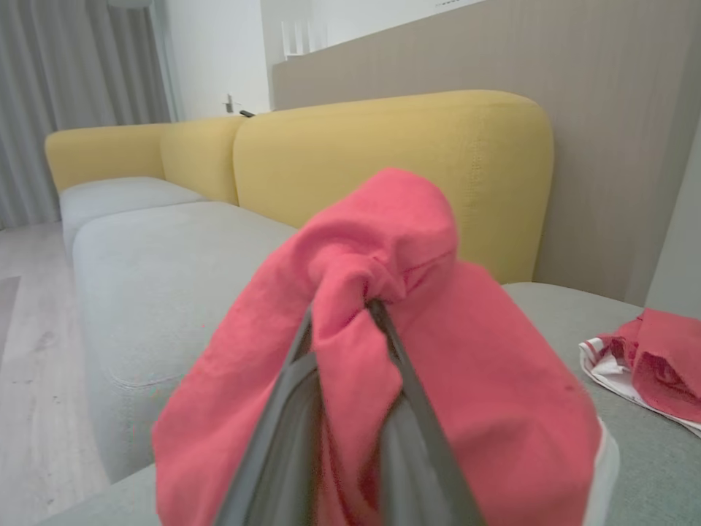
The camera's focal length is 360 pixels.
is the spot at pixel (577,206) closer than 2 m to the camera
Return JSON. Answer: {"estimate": true}
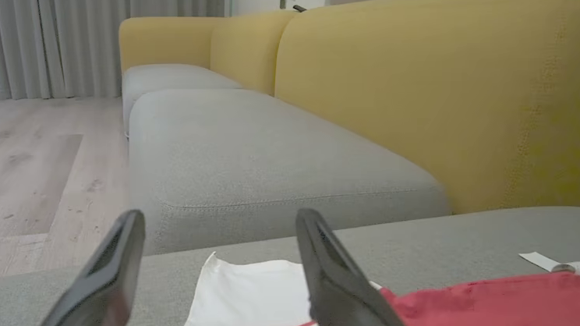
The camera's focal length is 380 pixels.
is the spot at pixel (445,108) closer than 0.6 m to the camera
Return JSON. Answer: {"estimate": false}
